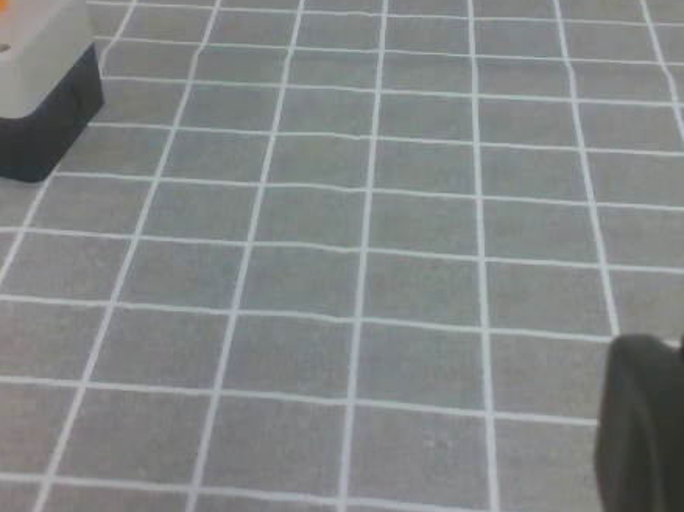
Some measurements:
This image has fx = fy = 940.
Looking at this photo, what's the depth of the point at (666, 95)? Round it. 47 centimeters
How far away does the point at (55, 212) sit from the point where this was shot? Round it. 40 centimeters
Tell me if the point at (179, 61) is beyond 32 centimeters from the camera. Yes
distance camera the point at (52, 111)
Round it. 41 centimeters
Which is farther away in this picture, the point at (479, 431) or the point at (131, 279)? The point at (131, 279)
